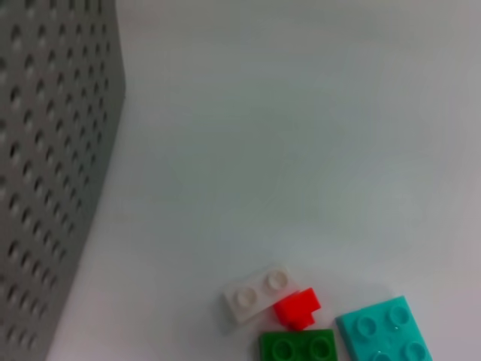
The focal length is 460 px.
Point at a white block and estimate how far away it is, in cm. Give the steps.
Position in the image: (252, 295)
Edges: (229, 307), (288, 273)
Span in pixels = √((288 - 229)² + (307 - 273)²) = 68 px
Real span ≈ 2.9 cm
Depth = focal length · real span / span in pixels = 460 · 2.9 / 68 = 19.6 cm
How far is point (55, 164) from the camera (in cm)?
14.3
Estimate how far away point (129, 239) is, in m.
0.209
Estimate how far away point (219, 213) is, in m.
0.218
